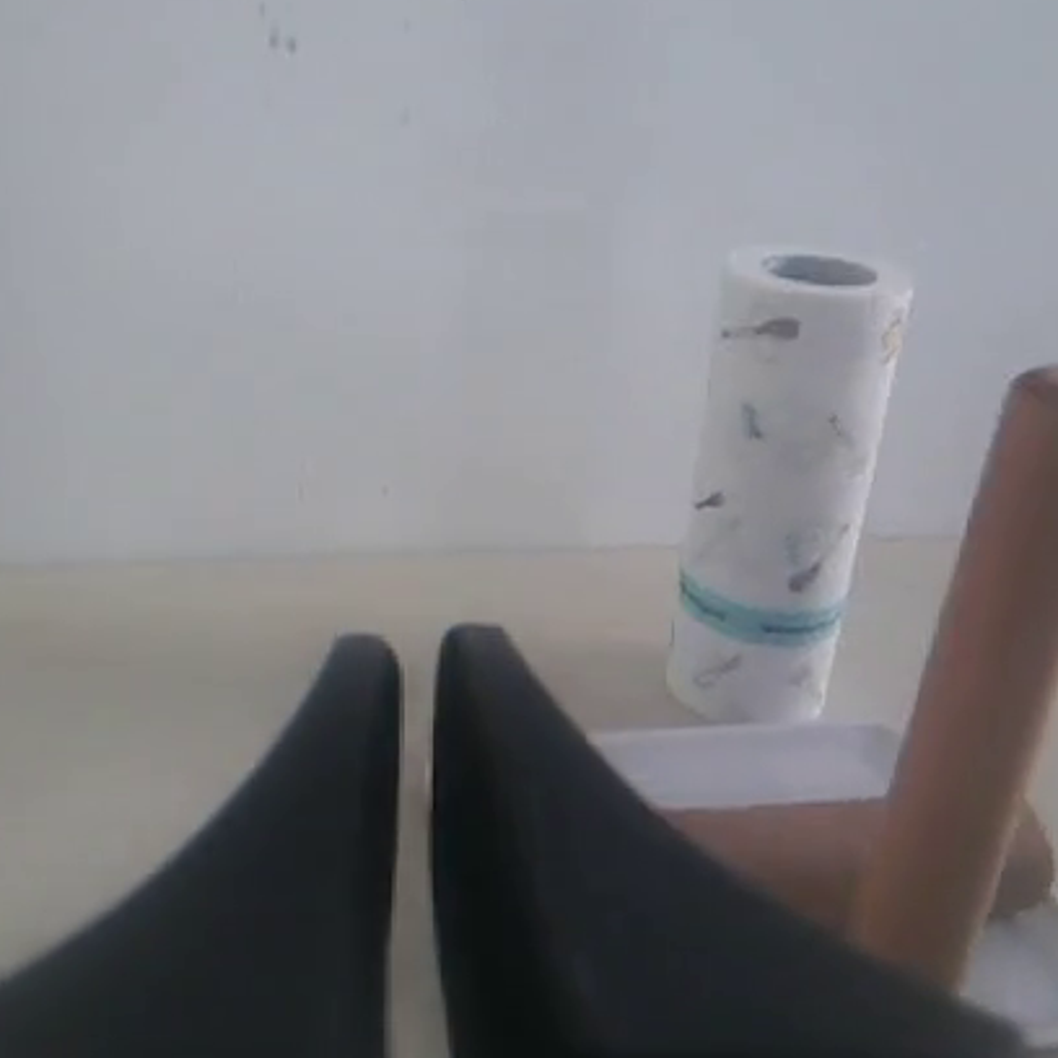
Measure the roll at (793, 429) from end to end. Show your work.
True span ≈ 23.7 cm
Edge pixels: (747, 720), (821, 254)
Span in pixels = √((821 - 747)² + (720 - 254)²) = 472 px
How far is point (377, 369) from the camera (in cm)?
75.1
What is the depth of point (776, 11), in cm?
70.0
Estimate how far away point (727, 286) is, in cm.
58.9
